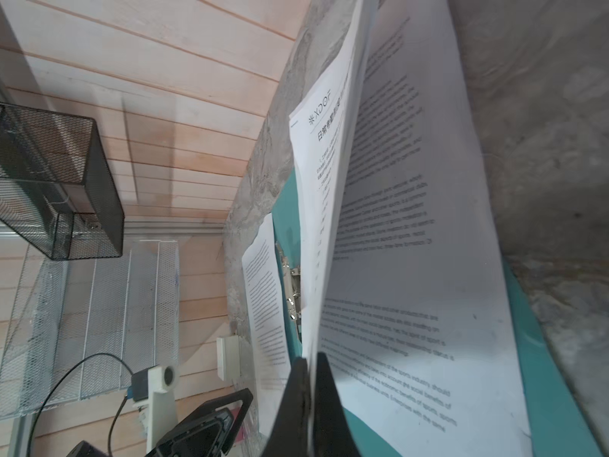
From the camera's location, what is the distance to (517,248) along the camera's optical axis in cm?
11.8

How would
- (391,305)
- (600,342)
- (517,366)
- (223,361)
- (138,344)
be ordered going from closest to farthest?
(600,342) → (517,366) → (391,305) → (223,361) → (138,344)

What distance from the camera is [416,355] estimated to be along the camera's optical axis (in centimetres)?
16.4

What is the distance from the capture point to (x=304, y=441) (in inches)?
2.40

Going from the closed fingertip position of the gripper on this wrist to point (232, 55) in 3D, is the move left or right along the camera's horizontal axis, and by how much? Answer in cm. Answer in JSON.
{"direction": "left", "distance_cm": 10.8}

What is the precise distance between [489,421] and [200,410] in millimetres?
349

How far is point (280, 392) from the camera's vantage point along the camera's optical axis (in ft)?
1.221

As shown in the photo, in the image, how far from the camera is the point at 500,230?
0.124 meters

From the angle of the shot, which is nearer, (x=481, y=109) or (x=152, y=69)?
(x=481, y=109)

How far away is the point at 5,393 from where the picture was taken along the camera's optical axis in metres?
0.490

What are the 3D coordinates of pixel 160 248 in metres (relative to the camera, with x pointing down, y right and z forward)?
(0.050, -0.387, 0.687)

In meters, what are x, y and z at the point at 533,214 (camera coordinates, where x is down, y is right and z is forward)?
(-0.006, 0.101, 0.113)

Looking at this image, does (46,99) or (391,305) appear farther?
(46,99)

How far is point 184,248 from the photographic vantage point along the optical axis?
831 mm

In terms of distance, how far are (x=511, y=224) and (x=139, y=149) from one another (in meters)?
0.618

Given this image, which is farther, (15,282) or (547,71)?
(15,282)

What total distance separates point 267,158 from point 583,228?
0.392 meters

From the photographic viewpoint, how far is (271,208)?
0.415 m

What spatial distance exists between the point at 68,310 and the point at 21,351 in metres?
0.128

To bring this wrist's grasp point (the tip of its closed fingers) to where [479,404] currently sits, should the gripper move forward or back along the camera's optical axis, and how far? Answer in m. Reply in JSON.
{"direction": "forward", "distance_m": 0.036}

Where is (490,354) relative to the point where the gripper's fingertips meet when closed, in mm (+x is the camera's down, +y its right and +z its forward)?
(8, 92, 31)

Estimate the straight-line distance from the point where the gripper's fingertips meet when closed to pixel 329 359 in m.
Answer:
0.176

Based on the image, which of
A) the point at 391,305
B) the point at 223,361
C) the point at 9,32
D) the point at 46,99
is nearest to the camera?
the point at 391,305

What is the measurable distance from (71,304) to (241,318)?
45.1cm

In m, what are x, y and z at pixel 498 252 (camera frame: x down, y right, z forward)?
(0.011, 0.093, 0.123)

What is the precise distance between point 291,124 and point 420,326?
26.4 cm

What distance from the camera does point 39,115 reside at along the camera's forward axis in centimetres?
36.0
